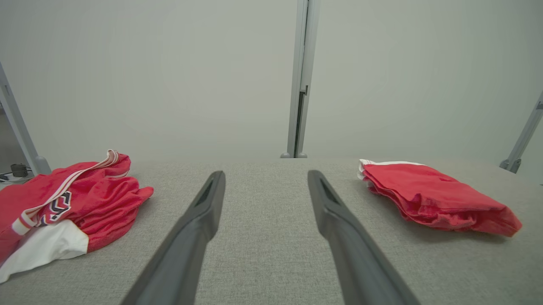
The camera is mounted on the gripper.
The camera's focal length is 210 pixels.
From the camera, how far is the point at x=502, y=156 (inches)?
35.3 in.
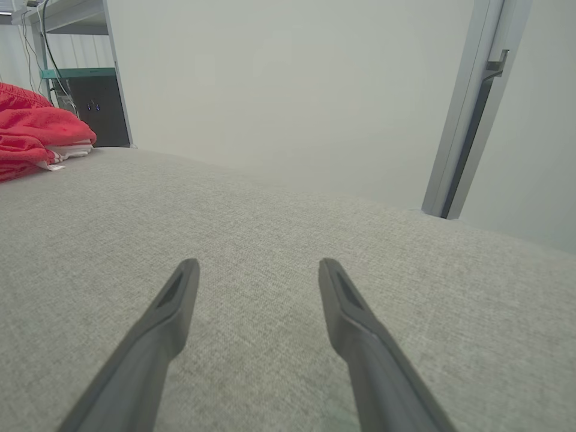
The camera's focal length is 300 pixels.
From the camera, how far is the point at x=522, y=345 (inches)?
4.7 in.
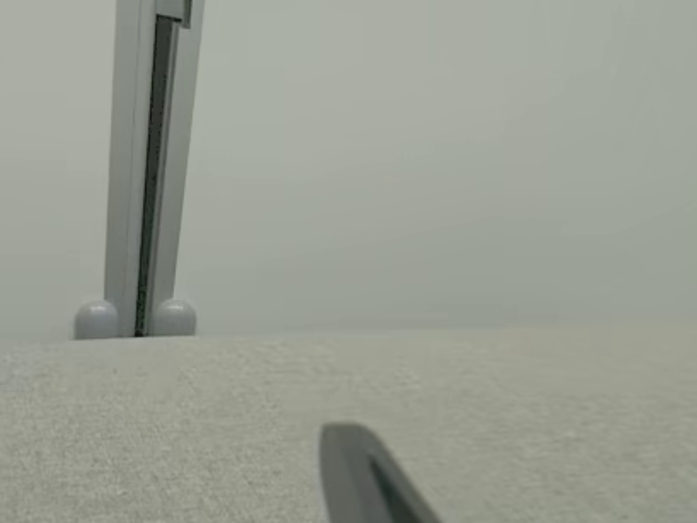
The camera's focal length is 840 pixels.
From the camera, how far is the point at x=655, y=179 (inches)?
35.0 in.
